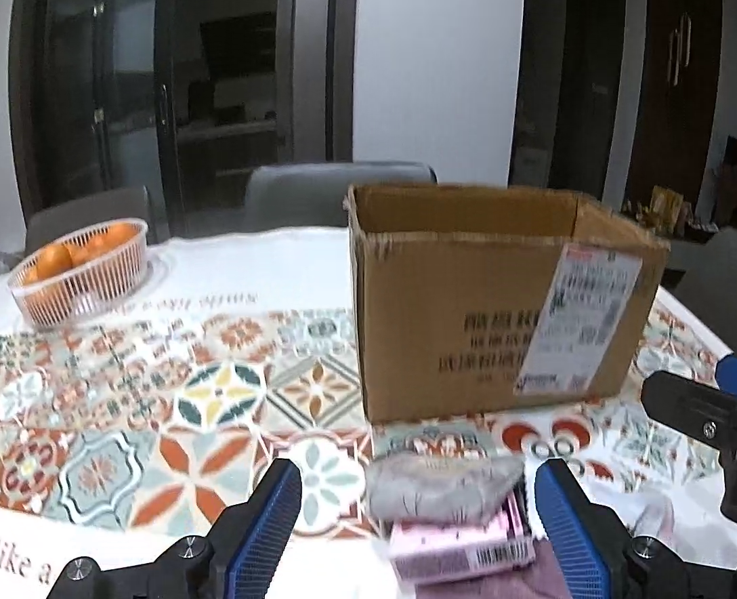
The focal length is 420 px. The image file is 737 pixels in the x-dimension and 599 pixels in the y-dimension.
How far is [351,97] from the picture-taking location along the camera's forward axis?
4.492 ft

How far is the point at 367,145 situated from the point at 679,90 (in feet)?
6.99

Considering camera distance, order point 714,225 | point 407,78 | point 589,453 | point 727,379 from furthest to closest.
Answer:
point 714,225
point 407,78
point 589,453
point 727,379

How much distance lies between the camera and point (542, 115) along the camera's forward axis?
10.795 feet

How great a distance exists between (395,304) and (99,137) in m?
1.84

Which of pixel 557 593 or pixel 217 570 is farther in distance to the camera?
pixel 557 593

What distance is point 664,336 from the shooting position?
16.39 inches

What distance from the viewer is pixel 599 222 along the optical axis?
0.35 metres

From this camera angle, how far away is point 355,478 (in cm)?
26.8

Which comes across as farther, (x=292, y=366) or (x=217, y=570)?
(x=292, y=366)

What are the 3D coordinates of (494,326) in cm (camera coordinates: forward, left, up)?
(27.4, -8.5, -1.8)

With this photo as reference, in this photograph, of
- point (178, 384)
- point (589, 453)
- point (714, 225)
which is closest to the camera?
point (589, 453)

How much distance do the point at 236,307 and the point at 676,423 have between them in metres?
0.47

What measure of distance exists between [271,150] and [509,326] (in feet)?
10.70

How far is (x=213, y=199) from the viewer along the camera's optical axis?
10.870ft

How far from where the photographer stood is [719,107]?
186.7 cm

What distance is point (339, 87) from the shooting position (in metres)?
1.35

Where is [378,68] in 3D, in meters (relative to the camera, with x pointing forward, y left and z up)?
(1.314, -0.011, 0.821)

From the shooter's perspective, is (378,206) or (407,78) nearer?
(378,206)

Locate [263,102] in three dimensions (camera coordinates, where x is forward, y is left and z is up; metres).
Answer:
(3.287, 0.947, 1.732)

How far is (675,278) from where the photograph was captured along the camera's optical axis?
2131 mm

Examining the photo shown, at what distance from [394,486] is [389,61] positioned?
4.760 ft

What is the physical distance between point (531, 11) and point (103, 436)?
4.10m
